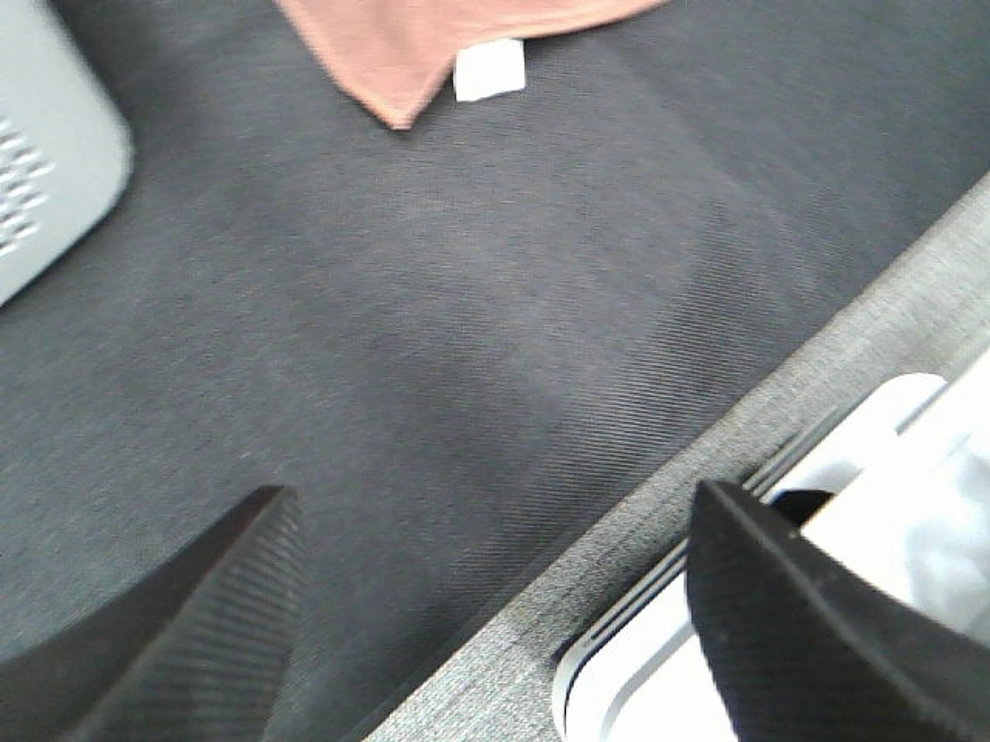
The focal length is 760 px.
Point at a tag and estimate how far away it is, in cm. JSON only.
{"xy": [491, 70], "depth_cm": 36.8}
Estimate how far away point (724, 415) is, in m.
0.330
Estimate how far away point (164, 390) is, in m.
0.323
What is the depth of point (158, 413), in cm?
32.0
